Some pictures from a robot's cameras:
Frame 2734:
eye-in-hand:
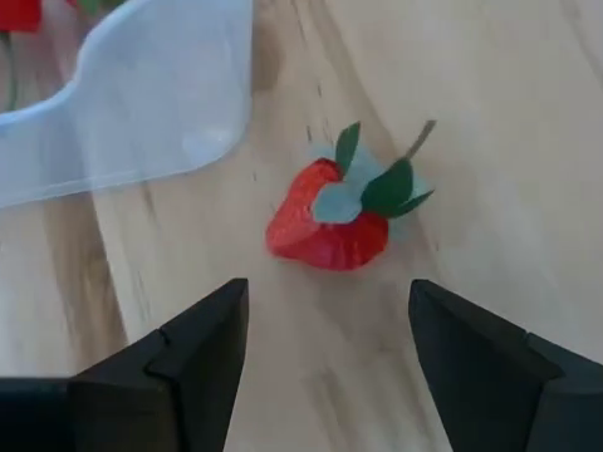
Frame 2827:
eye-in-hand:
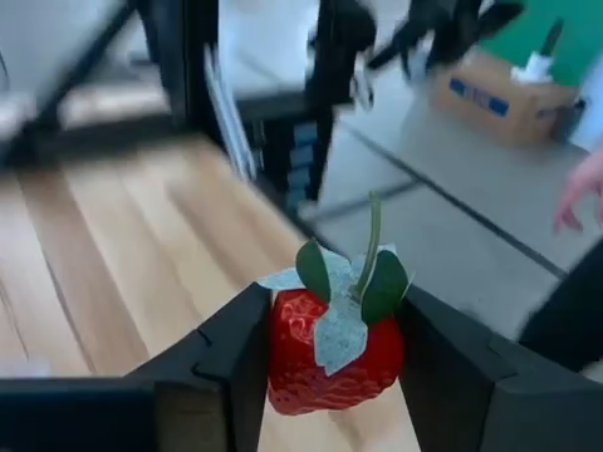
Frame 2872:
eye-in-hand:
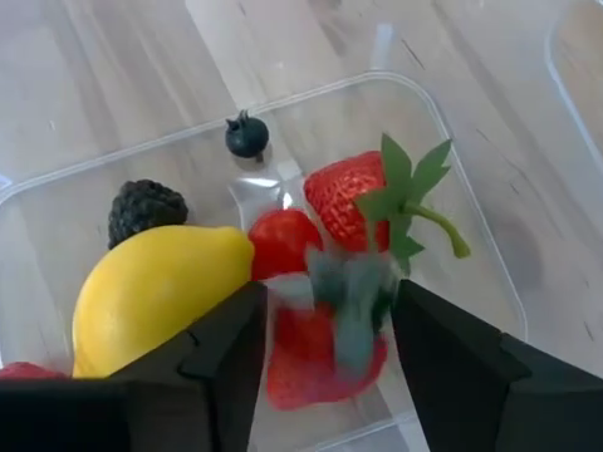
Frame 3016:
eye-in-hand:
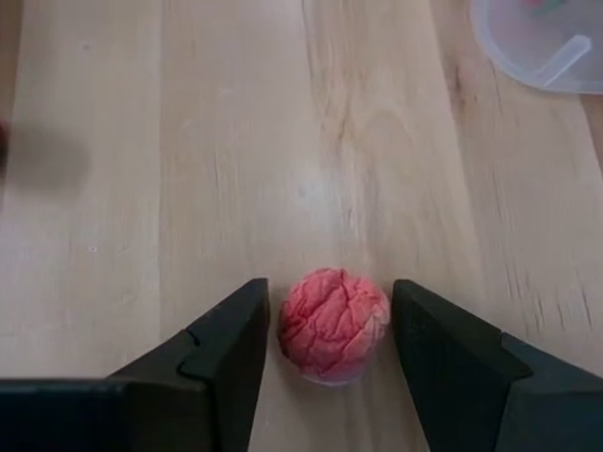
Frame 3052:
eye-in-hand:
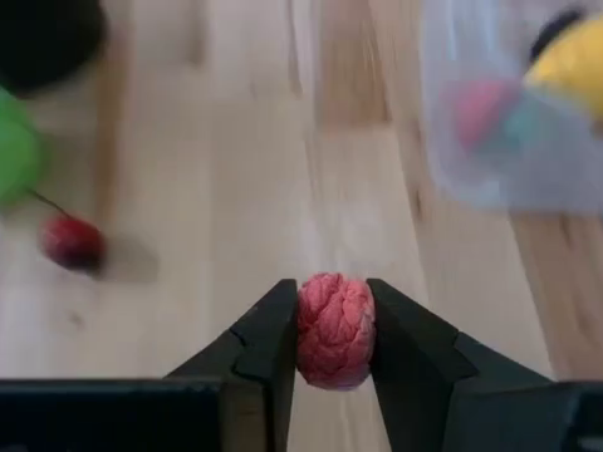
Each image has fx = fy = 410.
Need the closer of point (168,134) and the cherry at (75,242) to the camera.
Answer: the cherry at (75,242)
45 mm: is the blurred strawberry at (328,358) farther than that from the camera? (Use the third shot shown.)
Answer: yes
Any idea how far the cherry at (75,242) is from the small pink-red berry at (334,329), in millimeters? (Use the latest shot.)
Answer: 117 mm
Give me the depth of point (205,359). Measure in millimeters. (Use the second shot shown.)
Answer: 63 mm
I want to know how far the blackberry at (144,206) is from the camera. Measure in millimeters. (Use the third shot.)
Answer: 119 mm
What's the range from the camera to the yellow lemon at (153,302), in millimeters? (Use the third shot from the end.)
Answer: 96 mm
